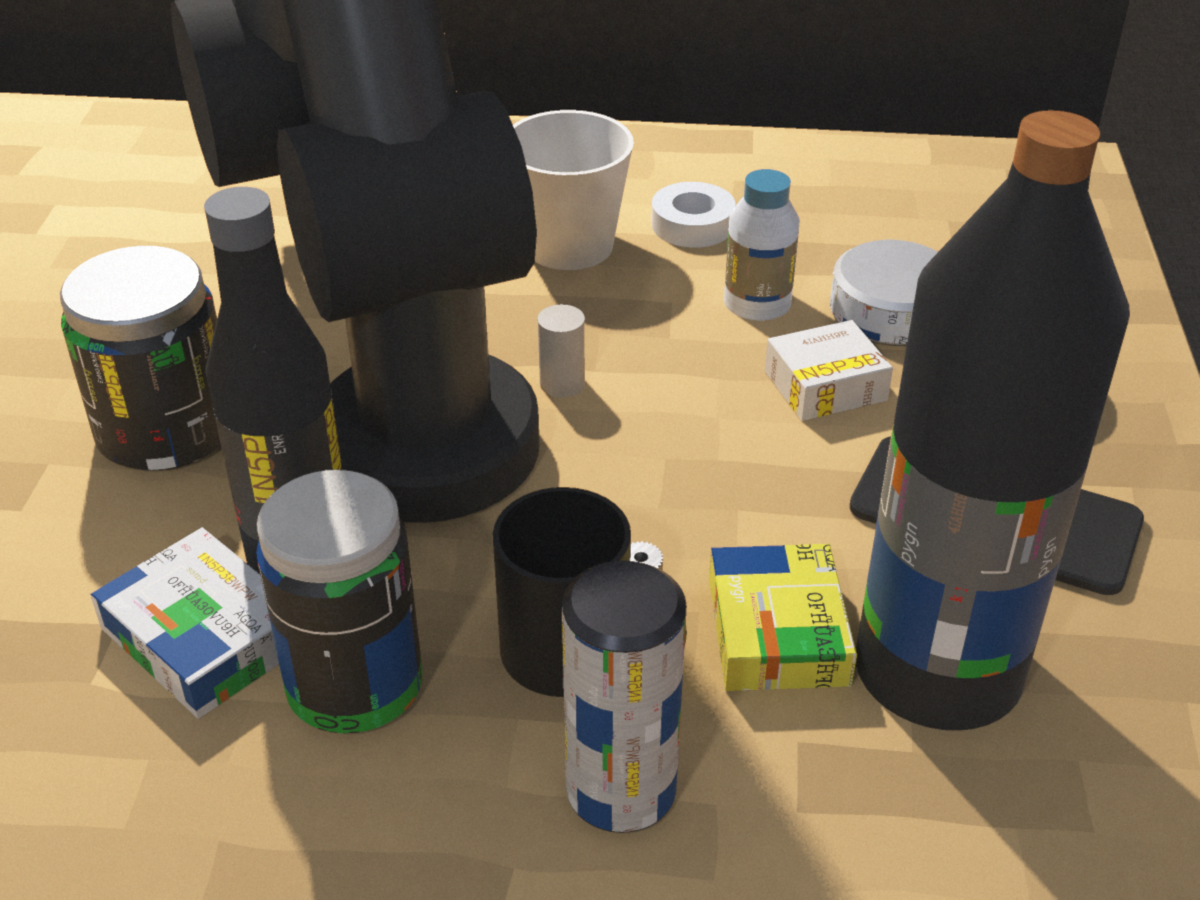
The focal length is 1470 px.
Measure the straight-line distance from the spot at pixel column 1148, row 617 to the can seen at column 622, row 693. Reply in plain English.
As the crow flies, the spot at pixel column 1148, row 617 to the can seen at column 622, row 693 is 0.337 metres.

The jar seen at column 143, row 355 is how far from the camera? Reply in plain English.
The jar seen at column 143, row 355 lies at roughly 0.829 metres from the camera.

please estimate depth for the can seen at column 622, row 693
Reply in plain English.
In this image, the depth of the can seen at column 622, row 693 is roughly 0.624 metres.

How far apart, point to point, are the box seen at column 780, row 618 and the jar seen at column 143, row 355? Reply in plain English.
The box seen at column 780, row 618 and the jar seen at column 143, row 355 sit about 0.383 metres from each other.

How far does the camera sit from the box seen at column 780, row 618? Reply in plain English.
The distance from the camera to the box seen at column 780, row 618 is 0.763 metres.

How much distance separates the camera from the spot at pixel column 763, row 250? Reply in plain English.
The z-distance from the camera to the spot at pixel column 763, row 250 is 0.973 metres.

